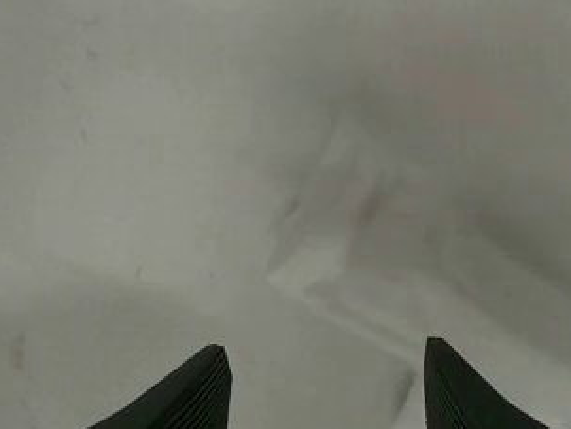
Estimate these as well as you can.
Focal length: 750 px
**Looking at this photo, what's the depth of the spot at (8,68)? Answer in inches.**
Roughly 9.9 in.

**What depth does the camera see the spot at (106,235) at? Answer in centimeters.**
Roughly 25.0 cm.

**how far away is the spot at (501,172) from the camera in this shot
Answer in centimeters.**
Roughly 17.3 cm.

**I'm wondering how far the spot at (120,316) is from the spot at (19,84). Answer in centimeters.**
Roughly 8.3 cm.

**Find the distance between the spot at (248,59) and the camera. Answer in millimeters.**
Roughly 202 mm.

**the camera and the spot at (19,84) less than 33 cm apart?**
Yes.

